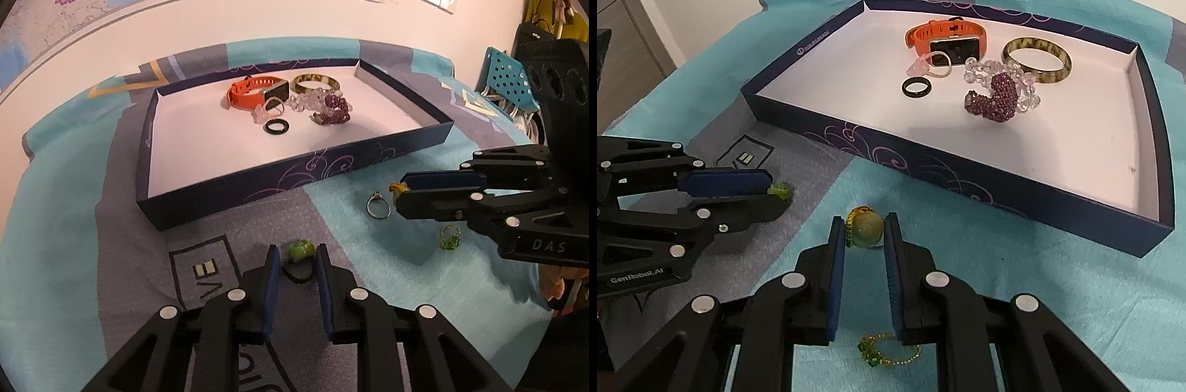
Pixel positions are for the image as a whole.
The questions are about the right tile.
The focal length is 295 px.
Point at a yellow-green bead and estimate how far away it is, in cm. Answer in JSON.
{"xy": [866, 228], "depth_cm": 12.2}
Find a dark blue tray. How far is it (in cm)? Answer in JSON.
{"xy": [956, 176], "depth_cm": 13.9}
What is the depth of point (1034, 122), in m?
0.168
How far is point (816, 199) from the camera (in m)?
0.172
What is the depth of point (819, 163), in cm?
19.2
